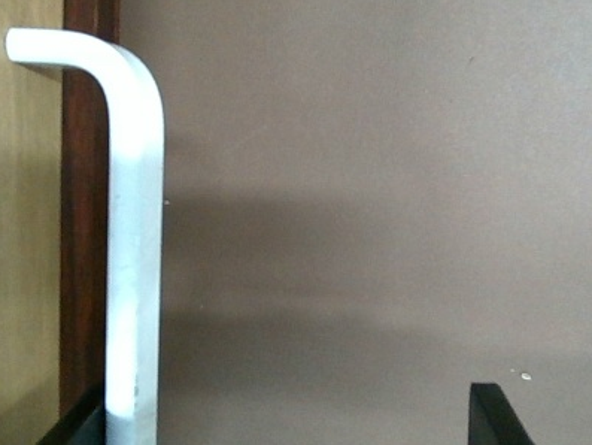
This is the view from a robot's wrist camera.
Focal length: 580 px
### If I'm looking through this camera, how far away is the white handle located at x=130, y=278?
12.4 cm

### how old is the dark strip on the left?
can't tell from the photo

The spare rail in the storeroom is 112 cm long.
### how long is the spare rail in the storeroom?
The spare rail is 112 cm long.

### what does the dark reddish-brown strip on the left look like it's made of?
It looks like wood.

### Does the point at x=552, y=2 or the point at x=182, y=282 sit farther from the camera?
the point at x=182, y=282

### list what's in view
bent pale bar, brown strip, yellowish panel, grey-brown surface, black gripper tips

